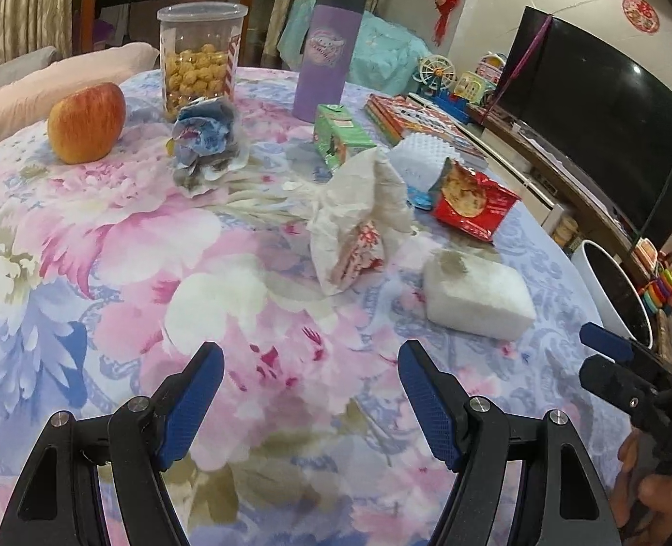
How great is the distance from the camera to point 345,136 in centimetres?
24.8

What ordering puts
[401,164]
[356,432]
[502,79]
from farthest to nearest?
[502,79], [401,164], [356,432]

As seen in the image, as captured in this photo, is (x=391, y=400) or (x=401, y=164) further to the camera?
(x=401, y=164)

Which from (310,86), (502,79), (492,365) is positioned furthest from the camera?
(502,79)

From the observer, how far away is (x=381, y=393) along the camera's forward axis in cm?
14.8

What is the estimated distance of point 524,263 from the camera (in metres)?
0.263

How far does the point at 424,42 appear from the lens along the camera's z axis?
1615 mm

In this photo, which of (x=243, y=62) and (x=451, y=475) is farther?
(x=243, y=62)

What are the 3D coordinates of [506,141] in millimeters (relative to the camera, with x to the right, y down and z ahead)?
(851, -633, 1193)

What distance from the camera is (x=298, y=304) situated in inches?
6.70

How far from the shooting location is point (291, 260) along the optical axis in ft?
0.614

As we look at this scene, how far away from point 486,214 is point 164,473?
0.957 ft

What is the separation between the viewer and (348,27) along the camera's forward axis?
267mm

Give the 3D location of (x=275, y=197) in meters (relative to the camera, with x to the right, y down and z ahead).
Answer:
(-0.046, -0.059, 0.223)

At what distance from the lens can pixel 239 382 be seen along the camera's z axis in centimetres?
13.2

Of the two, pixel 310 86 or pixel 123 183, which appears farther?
pixel 310 86

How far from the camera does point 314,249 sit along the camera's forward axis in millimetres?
167

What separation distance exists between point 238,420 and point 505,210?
10.18 inches

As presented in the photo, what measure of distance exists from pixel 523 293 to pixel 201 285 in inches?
8.34

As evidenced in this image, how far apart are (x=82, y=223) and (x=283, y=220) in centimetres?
15.2

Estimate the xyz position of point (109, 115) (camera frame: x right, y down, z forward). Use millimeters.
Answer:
(-205, -147, 188)

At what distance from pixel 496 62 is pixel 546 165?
0.832 metres

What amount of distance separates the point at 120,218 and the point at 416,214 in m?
0.243
